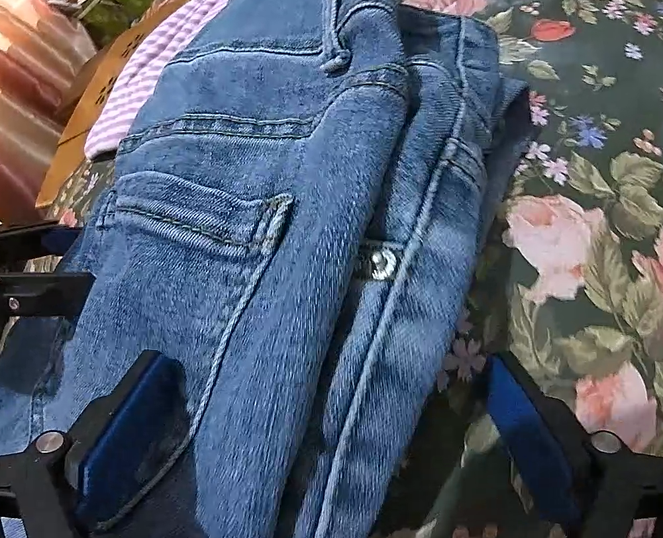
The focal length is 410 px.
Prompt: the surface at <168, 486> or the surface at <552, 497> nearer to camera
Response: the surface at <552, 497>

Prompt: Could you check which is nearer to the camera, the surface at <359, 290> or the surface at <308, 74>?
Response: the surface at <359, 290>

Prompt: Who's closer to the camera, the surface at <173, 411> or the surface at <23, 283>?
Response: the surface at <173, 411>

Prompt: Next, the distance between the surface at <565, 243> and the surface at <168, 486>. Don't use digits.
Response: fifteen centimetres

Prompt: Give an estimate of the distance between the surface at <308, 74> and the surface at <173, 411>. Don't use digits.
Response: eleven centimetres

Prompt: i need the depth for the surface at <565, 243>
Don't use digits.
Response: fourteen centimetres

